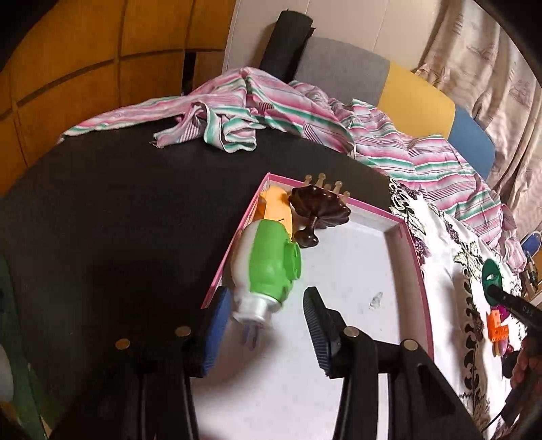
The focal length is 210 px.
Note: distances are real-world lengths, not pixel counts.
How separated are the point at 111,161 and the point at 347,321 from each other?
1.258ft

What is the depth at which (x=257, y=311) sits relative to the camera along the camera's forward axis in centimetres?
11.8

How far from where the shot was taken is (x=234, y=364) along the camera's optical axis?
0.412 feet

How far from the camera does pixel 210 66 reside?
82.2 centimetres

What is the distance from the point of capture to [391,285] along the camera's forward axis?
192mm

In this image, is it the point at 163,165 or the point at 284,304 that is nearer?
the point at 284,304

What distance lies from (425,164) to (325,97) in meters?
0.470

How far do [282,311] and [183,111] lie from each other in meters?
0.399

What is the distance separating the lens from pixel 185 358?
0.206 ft

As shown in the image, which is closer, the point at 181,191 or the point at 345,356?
the point at 345,356

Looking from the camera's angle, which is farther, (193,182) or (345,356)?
(193,182)

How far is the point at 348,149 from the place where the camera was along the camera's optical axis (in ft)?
1.415

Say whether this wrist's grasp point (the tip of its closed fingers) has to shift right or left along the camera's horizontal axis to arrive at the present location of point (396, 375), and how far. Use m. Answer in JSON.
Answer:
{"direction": "right", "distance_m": 0.049}

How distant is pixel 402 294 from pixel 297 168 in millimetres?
232

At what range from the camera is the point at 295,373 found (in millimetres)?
127

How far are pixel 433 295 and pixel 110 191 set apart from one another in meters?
0.436

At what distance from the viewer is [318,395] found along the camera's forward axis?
4.59 inches

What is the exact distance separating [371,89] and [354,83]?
0.241 ft

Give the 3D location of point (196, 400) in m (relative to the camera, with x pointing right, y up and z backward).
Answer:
(-0.047, -0.110, -0.102)

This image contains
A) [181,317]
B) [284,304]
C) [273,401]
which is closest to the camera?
[273,401]

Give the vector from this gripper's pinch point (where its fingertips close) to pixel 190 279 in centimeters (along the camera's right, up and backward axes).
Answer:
(-6.4, -0.1, -3.5)

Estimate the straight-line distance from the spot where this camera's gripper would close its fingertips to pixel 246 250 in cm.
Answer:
2.9

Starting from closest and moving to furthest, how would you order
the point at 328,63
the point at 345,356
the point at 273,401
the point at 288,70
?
1. the point at 345,356
2. the point at 273,401
3. the point at 328,63
4. the point at 288,70

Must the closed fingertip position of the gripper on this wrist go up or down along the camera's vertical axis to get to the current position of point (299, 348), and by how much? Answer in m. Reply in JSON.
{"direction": "down", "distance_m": 0.050}

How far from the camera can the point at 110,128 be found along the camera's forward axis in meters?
0.320

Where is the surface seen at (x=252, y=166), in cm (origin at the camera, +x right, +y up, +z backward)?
(-2.1, 10.3, -29.1)

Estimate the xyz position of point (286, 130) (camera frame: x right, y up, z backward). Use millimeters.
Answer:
(42, 226, -400)
